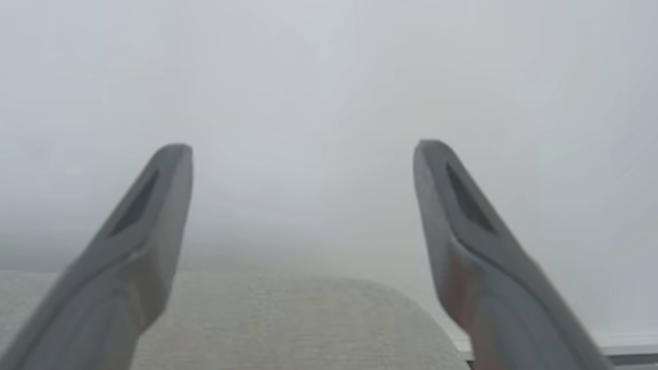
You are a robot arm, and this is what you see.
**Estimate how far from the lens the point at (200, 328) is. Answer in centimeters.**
Looks like 34.0 cm.

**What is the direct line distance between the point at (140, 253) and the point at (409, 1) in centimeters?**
It comes to 35.7 cm.

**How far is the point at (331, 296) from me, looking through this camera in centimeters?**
Roughly 39.9 cm from the viewpoint.

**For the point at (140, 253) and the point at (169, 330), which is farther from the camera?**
The point at (169, 330) is farther.

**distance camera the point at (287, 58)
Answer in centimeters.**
I'd estimate 40.9 cm.

